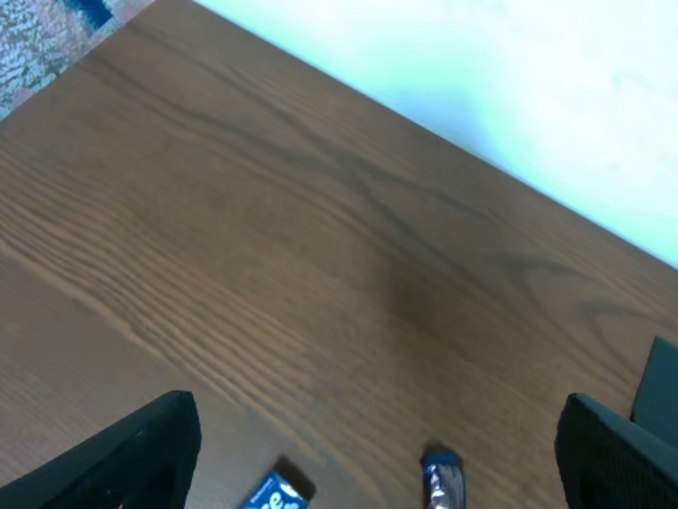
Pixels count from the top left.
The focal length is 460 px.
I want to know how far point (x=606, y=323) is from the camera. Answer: 0.437 m.
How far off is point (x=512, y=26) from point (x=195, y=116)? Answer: Around 0.332 m.
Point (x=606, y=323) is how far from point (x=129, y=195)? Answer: I'd say 0.489 m.
